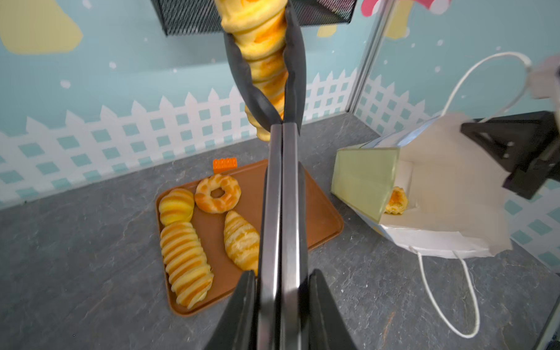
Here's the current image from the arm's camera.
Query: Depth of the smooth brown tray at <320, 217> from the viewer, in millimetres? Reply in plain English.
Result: The smooth brown tray at <320, 217> appears at a camera distance of 505 mm.
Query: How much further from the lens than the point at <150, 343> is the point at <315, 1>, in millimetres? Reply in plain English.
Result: In this image, the point at <315, 1> is behind the point at <150, 343> by roughly 135 mm.
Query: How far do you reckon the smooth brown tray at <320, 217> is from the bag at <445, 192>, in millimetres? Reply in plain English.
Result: The estimated distance from the bag at <445, 192> to the smooth brown tray at <320, 217> is 269 mm.
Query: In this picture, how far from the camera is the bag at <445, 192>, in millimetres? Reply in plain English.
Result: The distance between the lens and the bag at <445, 192> is 440 mm.
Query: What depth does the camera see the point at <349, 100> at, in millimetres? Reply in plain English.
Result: In this image, the depth of the point at <349, 100> is roughly 864 mm.
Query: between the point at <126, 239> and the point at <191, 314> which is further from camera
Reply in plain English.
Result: Measured from the camera, the farther of the point at <126, 239> and the point at <191, 314> is the point at <126, 239>.
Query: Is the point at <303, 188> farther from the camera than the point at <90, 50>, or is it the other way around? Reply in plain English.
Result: Between the point at <303, 188> and the point at <90, 50>, the more distant from the lens is the point at <90, 50>.
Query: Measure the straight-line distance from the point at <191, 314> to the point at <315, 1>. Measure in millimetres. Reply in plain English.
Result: From the point at <191, 314> to the point at <315, 1> it is 648 mm.
